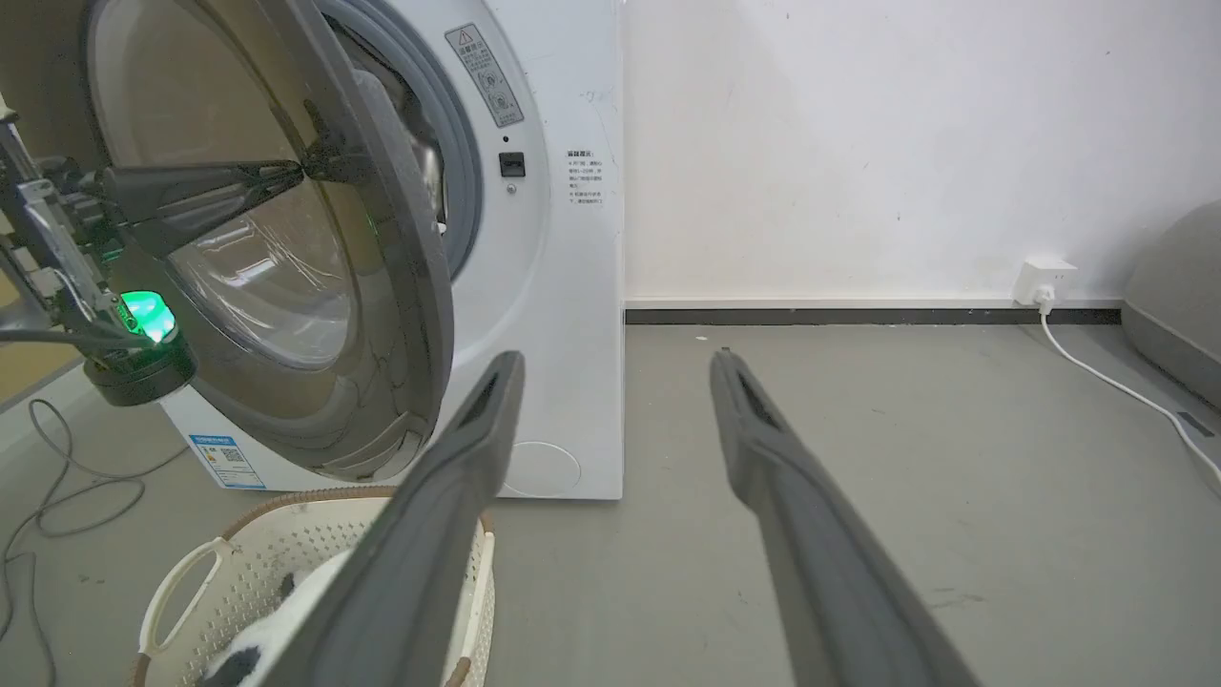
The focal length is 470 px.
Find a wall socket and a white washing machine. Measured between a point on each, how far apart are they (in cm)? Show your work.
Wall socket: pixel (1045, 270), depth ≈ 95.9 cm
White washing machine: pixel (464, 108), depth ≈ 40.2 cm
Difference across the image ≈ 105.7 cm
Depth difference = 95.9 − 40.2 = 55.7 cm
Total distance = √(difference across the image² + depth difference²) = √(105.7² + 55.7²) = 119.5 cm
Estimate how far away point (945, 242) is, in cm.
96.7
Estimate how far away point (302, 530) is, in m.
0.536
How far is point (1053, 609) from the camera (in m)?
0.532
